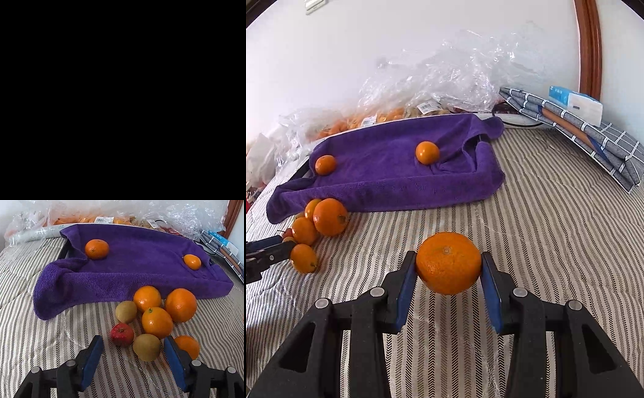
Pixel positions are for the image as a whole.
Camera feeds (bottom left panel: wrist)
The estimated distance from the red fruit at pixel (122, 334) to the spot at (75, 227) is 0.250 m.
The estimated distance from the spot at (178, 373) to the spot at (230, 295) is 0.281 m.
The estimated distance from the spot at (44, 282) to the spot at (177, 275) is 0.214 m.
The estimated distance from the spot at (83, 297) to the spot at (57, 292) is 0.032 m.
